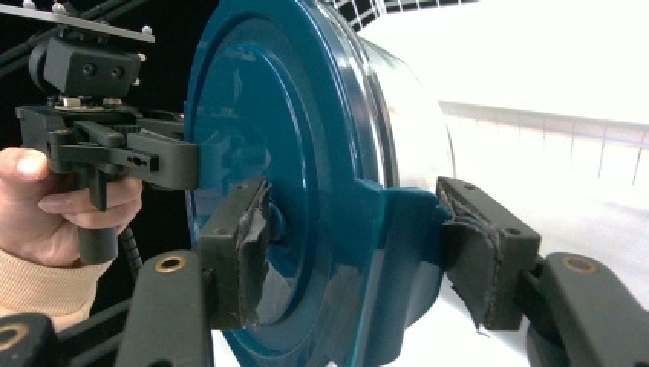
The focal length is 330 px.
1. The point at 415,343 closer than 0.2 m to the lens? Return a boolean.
False
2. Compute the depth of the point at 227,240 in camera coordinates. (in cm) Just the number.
6.7
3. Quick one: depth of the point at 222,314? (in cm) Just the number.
7.2
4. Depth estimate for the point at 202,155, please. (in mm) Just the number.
186
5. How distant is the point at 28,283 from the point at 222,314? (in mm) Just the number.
287
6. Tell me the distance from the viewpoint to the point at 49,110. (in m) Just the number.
0.195
